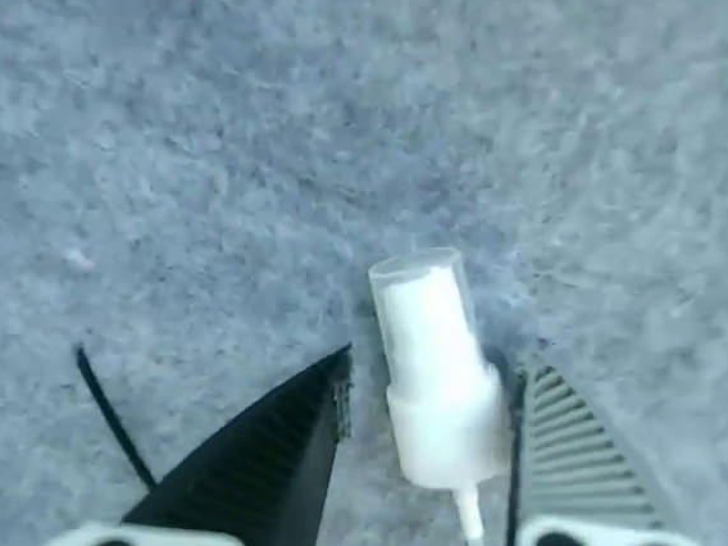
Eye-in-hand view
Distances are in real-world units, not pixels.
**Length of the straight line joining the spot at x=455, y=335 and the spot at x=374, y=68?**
Just about 51 millimetres.

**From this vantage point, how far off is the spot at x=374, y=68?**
I'd estimate 104 millimetres.

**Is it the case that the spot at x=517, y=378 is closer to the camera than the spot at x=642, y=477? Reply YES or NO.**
NO

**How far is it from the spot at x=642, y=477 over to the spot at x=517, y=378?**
Around 34 millimetres.

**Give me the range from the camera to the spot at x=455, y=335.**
Somewhere near 111 millimetres.

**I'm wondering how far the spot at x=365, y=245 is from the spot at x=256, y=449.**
Looks like 43 millimetres.

